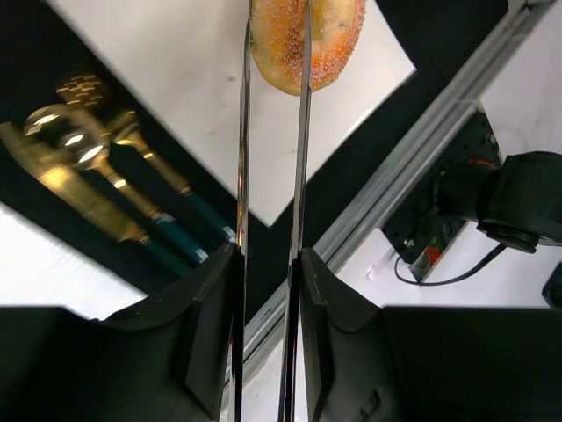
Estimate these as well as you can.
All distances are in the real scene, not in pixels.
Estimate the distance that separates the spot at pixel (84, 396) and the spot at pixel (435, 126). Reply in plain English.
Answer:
approx 16.4 inches
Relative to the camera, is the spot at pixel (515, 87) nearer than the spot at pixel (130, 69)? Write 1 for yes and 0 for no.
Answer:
0
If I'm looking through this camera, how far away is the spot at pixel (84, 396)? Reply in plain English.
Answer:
1.6 inches or so.
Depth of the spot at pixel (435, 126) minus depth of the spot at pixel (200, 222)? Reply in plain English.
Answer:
4.0 inches farther.
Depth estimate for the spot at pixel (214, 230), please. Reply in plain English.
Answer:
Close to 11.4 inches.
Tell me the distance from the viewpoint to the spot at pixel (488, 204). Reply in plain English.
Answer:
The camera is 13.1 inches from the spot at pixel (488, 204).
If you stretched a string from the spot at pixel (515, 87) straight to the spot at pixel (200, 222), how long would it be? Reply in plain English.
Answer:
Just about 17.2 inches.
